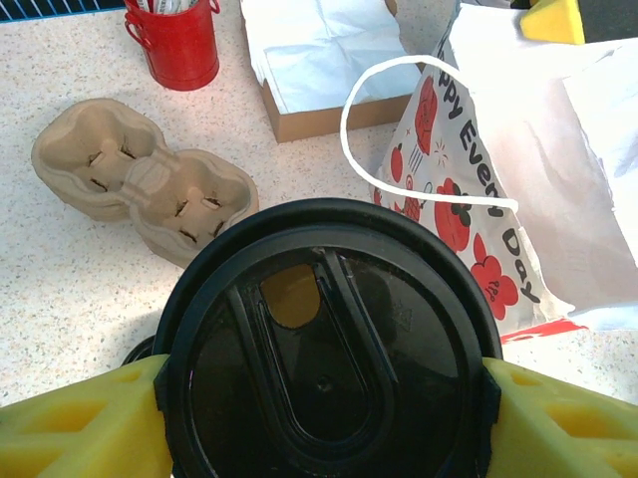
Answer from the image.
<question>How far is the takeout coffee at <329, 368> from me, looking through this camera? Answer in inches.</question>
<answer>It's roughly 3.5 in from the lens.</answer>
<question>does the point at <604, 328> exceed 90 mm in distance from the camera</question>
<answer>Yes</answer>
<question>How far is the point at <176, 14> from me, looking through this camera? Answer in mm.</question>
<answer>It's roughly 401 mm from the lens.</answer>
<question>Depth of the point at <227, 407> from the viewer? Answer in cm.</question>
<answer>Estimated at 8.5 cm.</answer>
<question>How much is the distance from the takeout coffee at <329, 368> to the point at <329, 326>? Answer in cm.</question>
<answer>Somewhere around 1.0 cm.</answer>
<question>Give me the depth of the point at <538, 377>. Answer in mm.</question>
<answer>Approximately 79 mm.</answer>
